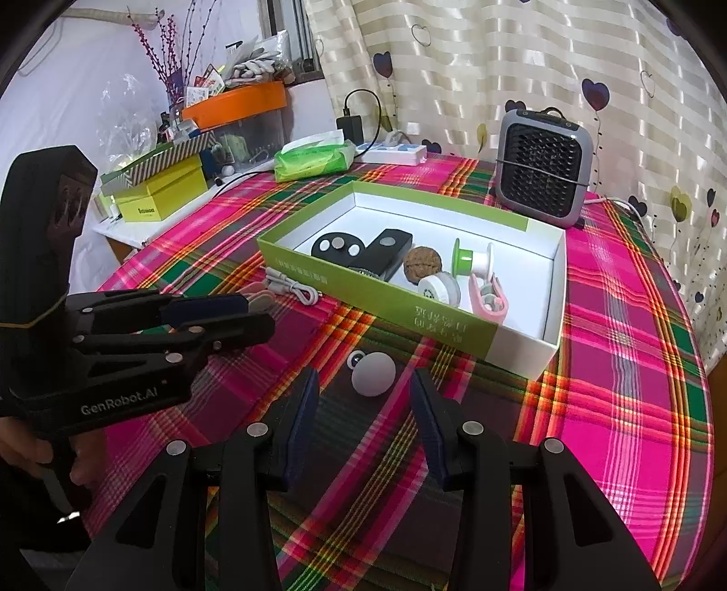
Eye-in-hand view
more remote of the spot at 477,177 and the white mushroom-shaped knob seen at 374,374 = spot at 477,177
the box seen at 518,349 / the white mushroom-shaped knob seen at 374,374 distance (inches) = 3.2
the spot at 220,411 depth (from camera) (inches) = 6.0
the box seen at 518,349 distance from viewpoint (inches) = 5.4
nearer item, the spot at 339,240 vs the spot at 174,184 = spot at 339,240
